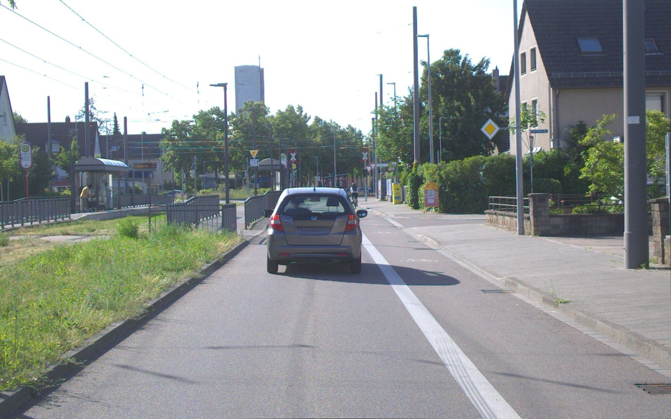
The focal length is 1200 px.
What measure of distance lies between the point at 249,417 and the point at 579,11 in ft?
181

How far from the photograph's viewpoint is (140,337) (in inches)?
480

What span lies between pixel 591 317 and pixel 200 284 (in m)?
6.81

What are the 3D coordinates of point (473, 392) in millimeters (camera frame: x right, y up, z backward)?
(1062, -1409, -9051)

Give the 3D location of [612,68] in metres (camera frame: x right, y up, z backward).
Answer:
(13.39, 6.54, -57.49)

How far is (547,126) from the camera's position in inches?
2368

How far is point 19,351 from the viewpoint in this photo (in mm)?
9263

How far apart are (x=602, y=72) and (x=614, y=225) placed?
89.6 feet

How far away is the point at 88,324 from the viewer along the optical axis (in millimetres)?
11954

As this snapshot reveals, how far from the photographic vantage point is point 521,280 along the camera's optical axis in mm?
18470

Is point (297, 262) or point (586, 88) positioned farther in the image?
point (586, 88)

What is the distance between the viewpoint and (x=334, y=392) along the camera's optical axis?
902 cm

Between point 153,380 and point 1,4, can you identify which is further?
point 1,4

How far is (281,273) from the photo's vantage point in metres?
20.4

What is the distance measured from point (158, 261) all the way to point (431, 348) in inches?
350

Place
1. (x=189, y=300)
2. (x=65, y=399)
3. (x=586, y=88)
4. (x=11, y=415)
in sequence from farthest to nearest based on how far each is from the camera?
(x=586, y=88) → (x=189, y=300) → (x=65, y=399) → (x=11, y=415)

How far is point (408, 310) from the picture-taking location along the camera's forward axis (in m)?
15.0

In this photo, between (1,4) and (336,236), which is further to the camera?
(336,236)

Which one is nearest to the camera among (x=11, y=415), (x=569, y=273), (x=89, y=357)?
(x=11, y=415)

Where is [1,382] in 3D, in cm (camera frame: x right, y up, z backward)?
(-238, -127, -860)

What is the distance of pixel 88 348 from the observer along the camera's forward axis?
10.6m

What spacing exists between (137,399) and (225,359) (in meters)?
2.02

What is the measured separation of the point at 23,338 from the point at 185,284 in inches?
275
